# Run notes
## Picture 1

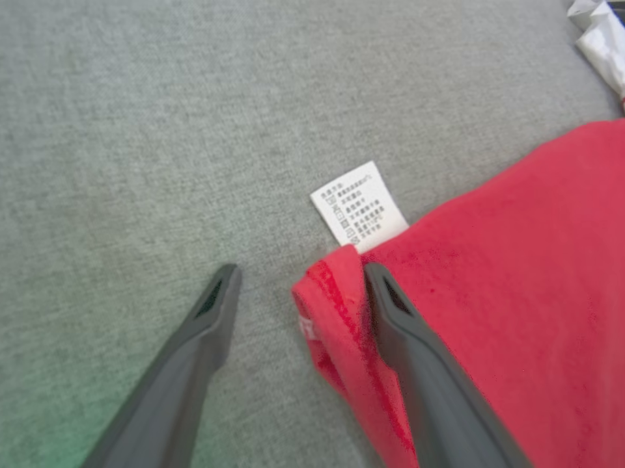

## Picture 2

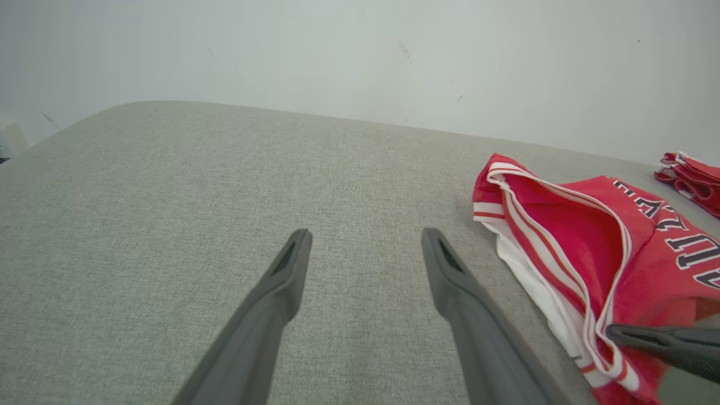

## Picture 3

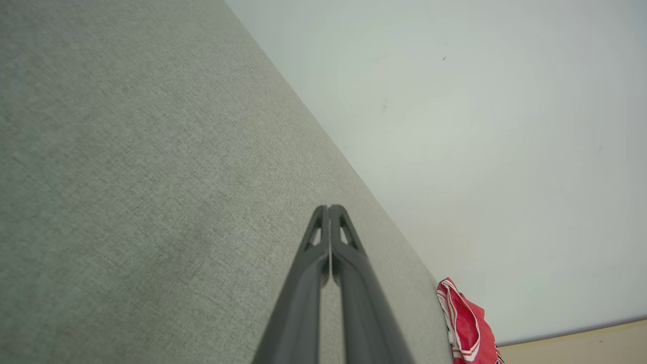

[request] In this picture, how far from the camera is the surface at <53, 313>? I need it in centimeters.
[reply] 8.8
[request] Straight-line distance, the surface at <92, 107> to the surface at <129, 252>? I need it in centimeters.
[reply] 8.0
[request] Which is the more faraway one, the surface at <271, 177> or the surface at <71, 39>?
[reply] surface at <271, 177>
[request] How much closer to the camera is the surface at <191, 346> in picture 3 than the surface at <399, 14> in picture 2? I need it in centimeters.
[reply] 43.7
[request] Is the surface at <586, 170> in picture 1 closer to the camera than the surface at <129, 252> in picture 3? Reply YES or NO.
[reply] NO
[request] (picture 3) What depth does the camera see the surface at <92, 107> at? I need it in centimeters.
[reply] 12.9
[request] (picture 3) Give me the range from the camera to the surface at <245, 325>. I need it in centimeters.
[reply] 14.7
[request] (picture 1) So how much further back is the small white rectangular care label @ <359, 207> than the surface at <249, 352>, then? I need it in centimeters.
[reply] 2.2
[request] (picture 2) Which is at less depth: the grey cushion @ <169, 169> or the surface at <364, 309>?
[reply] surface at <364, 309>
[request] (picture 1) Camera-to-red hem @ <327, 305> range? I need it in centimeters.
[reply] 8.7
